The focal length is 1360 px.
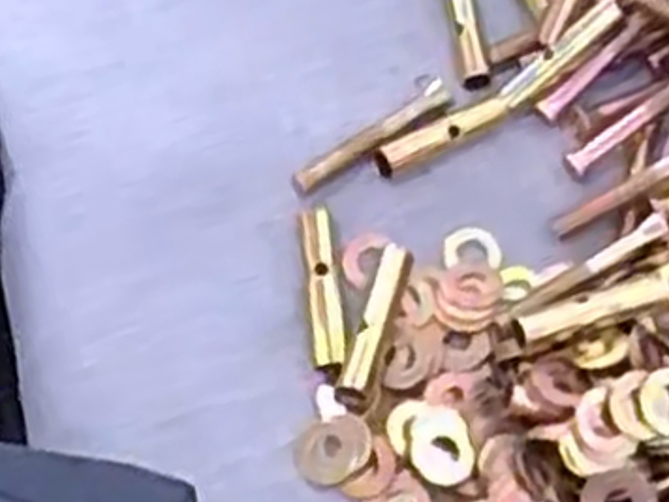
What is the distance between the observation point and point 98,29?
40.2cm

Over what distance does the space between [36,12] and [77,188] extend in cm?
6.6

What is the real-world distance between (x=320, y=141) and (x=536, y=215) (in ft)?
0.21

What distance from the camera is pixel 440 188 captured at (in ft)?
1.25

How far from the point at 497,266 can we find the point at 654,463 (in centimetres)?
7.3

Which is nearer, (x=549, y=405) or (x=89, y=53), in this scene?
(x=549, y=405)

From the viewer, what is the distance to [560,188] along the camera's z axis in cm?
38.7

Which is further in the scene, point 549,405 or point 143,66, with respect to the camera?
point 143,66

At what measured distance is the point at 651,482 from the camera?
13.02 inches

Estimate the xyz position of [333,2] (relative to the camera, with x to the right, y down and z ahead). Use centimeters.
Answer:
(0.0, -7.5, 40.6)

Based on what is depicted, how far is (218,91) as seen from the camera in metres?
0.39

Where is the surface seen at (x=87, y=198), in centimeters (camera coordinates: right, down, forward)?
(-6.7, -1.5, 37.6)

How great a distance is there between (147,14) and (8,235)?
0.08m

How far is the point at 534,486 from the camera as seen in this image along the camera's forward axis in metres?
0.34

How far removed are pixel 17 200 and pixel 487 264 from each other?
0.428ft

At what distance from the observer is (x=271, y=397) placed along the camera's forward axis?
1.180 ft

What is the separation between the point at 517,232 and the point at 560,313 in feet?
0.13

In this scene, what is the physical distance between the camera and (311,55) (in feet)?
1.29

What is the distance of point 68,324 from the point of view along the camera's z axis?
36.7 centimetres

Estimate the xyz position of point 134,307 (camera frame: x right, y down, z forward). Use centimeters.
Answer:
(-5.3, 1.5, 36.7)

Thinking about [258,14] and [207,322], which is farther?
[258,14]
